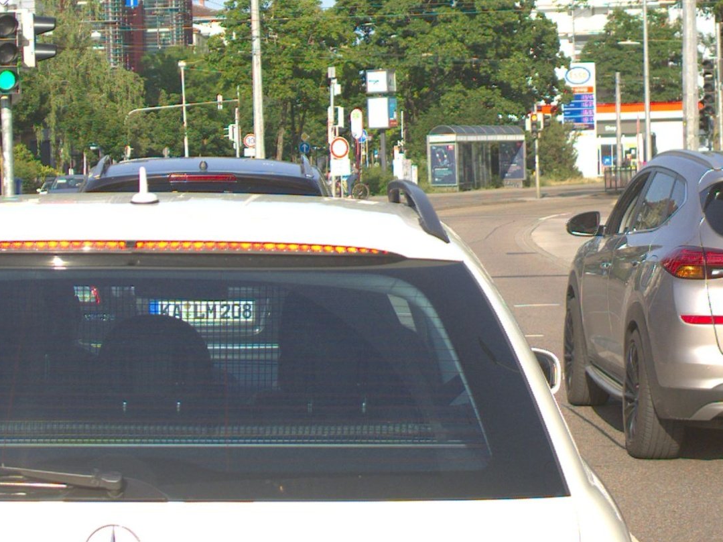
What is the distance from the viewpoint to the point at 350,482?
3356 mm

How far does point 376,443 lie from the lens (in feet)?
12.2

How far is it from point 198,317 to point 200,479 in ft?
0.98

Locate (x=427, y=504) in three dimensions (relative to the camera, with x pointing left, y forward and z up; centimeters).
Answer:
(-10, 343, -35)

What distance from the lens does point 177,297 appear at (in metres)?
3.66

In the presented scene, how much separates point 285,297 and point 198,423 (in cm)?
40

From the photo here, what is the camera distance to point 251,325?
3.68 metres

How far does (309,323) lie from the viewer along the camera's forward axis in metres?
3.60

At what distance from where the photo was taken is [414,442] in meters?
3.66

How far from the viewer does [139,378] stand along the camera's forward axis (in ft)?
11.6

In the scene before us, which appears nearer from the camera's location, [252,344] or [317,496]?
[317,496]

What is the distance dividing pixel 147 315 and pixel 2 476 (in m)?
0.36

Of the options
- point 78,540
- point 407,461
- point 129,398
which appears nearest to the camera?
point 78,540

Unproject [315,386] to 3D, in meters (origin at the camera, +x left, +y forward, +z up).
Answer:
(0.07, 3.44, -0.17)

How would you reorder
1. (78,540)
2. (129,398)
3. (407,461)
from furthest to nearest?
(407,461) → (129,398) → (78,540)

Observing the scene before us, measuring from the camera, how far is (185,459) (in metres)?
3.42

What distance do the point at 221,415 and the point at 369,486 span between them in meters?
0.25

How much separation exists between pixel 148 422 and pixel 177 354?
12.6 inches

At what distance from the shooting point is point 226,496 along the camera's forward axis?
3334mm

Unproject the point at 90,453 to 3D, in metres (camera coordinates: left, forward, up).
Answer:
(0.41, 3.49, -0.28)

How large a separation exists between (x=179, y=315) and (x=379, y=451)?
1.29 feet

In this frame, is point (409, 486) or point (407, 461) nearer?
point (409, 486)
